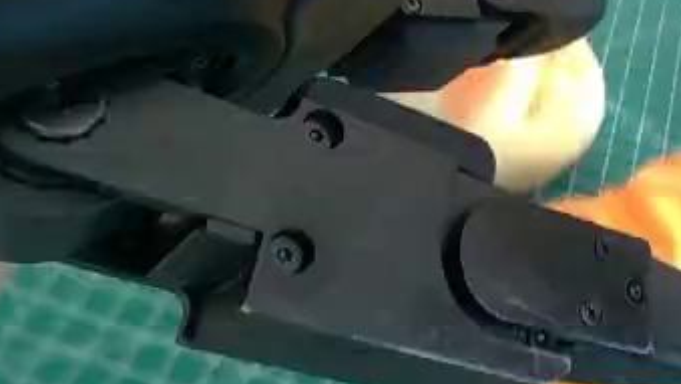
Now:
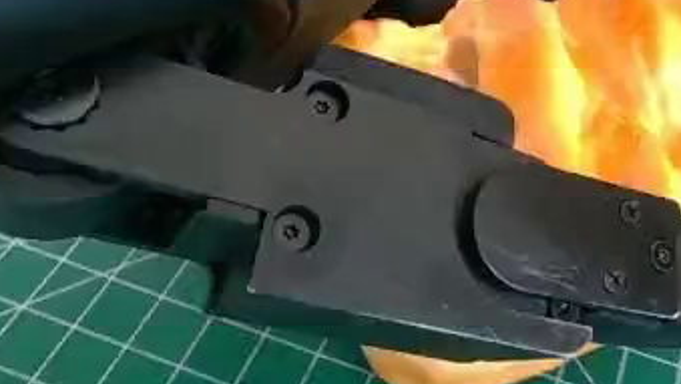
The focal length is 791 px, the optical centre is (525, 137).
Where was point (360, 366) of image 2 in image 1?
out of view
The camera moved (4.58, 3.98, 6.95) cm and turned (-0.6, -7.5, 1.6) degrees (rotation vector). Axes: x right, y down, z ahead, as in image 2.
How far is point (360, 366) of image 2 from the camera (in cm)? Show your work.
Match in image 1: out of view, so can't triangulate
Depth ≈ 12.6 cm
